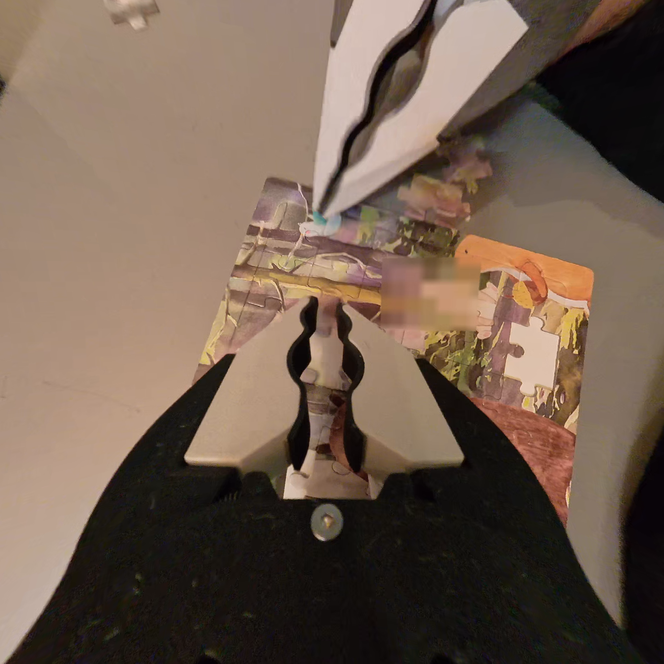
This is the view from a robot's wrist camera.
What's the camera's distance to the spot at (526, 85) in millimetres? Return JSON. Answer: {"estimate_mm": 203}
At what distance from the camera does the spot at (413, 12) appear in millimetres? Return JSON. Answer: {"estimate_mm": 103}
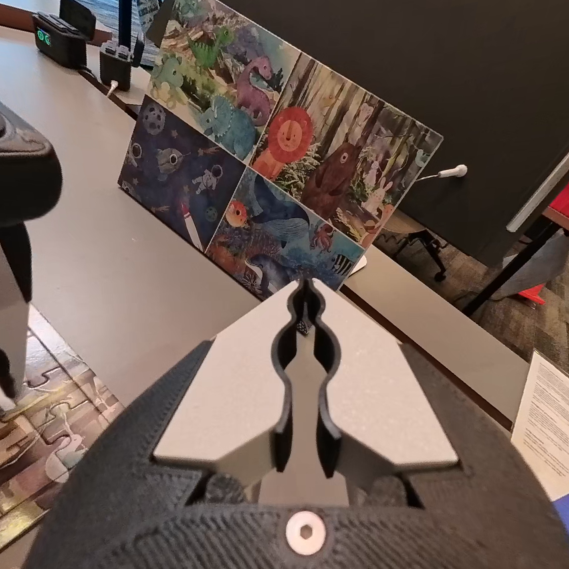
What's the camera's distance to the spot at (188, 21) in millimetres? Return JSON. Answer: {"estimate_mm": 353}
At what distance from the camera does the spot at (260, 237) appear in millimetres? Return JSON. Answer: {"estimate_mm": 353}
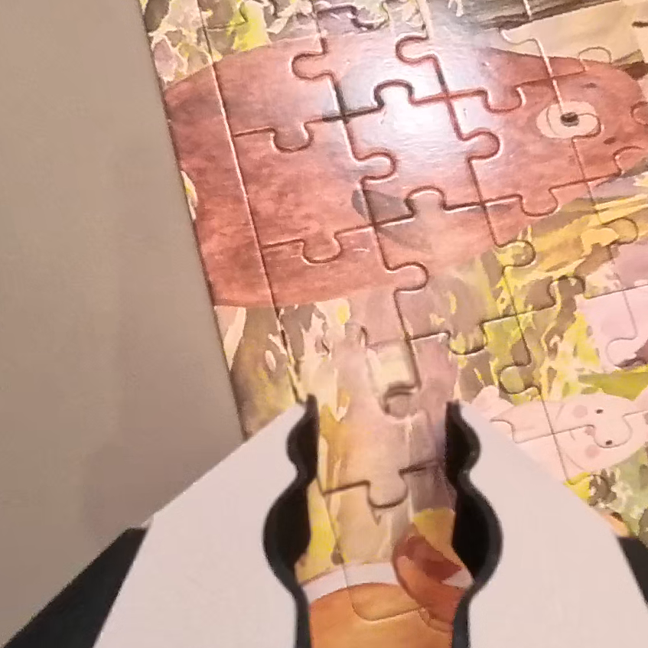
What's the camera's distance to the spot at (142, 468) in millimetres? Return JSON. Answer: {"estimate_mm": 156}
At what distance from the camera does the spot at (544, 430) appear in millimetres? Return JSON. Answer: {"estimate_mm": 158}
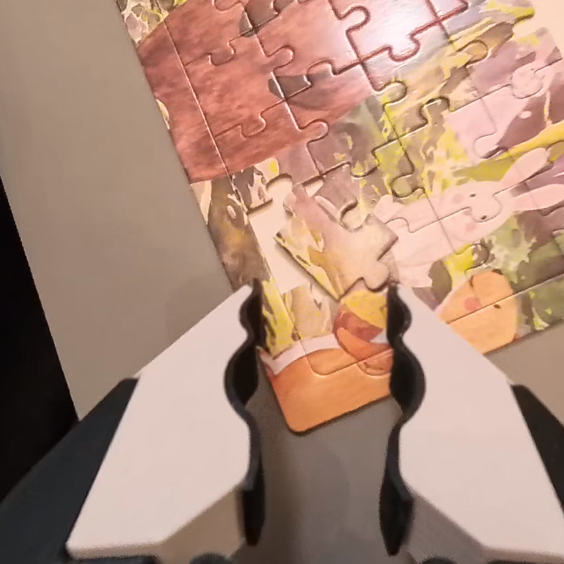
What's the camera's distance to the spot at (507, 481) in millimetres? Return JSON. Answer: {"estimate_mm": 66}
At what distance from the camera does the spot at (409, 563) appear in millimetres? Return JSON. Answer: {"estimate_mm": 136}
